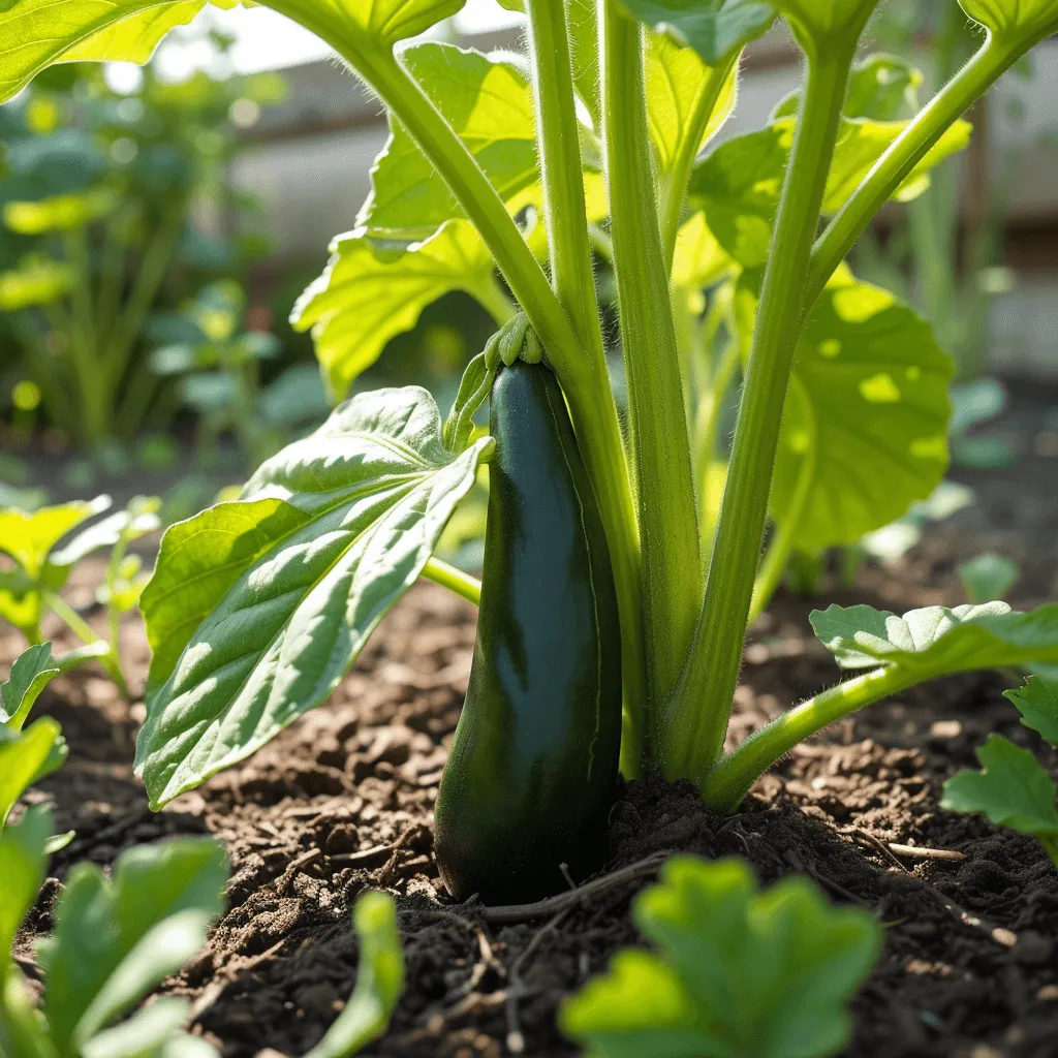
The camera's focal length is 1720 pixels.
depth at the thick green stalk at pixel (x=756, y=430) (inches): 25.0
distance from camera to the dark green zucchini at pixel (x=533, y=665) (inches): 24.8
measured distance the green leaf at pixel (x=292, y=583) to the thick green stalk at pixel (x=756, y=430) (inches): 7.0
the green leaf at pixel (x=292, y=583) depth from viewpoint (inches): 23.8
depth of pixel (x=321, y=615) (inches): 22.7
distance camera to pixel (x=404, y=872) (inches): 27.3
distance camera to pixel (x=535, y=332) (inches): 25.7
